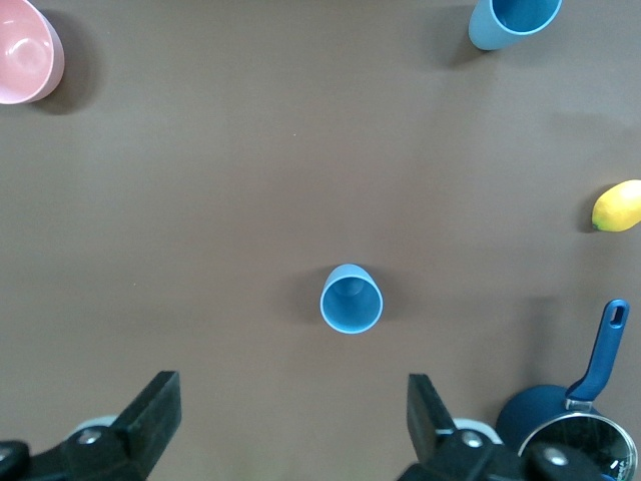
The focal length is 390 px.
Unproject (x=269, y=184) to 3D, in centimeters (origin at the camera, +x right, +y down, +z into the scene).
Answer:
(-7.7, -8.3, 56.3)

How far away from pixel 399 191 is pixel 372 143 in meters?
0.079

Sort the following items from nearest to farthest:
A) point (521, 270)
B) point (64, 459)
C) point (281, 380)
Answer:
point (64, 459), point (521, 270), point (281, 380)

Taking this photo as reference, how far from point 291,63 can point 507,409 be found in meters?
0.619

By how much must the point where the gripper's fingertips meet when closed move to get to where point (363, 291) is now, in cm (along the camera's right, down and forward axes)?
(7.0, 1.3, 41.3)

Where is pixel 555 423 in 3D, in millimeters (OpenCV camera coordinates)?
(326, 255, 539)

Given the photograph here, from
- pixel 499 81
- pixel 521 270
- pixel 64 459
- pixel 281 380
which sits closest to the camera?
pixel 64 459

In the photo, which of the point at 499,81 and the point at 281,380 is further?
the point at 281,380

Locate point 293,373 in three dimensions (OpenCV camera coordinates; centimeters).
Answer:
(-4.6, 21.0, 62.1)

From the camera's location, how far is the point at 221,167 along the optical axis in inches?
22.07

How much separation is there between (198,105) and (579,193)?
0.560 m

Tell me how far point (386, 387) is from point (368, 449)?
0.390 feet

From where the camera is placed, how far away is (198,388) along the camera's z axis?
630 millimetres

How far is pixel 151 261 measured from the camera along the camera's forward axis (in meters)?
0.590

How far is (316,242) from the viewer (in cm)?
57.8

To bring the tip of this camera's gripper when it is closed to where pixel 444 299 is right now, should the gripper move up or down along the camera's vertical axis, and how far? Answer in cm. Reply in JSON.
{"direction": "down", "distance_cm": 2.7}

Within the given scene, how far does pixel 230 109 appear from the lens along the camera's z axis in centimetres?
54.4

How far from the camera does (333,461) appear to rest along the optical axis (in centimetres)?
65.2

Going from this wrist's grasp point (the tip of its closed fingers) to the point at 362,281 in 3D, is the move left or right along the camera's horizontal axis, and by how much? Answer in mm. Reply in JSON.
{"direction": "right", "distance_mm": 70}

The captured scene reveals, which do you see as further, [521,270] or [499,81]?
[521,270]

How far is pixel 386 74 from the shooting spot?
53.1 cm

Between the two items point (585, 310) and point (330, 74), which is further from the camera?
point (585, 310)

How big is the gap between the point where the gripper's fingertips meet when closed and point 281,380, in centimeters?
49.2

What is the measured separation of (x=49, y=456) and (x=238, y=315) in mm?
505

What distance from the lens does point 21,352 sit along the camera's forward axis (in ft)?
2.050

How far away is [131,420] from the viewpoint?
4.54 inches

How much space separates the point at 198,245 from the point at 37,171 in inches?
10.22
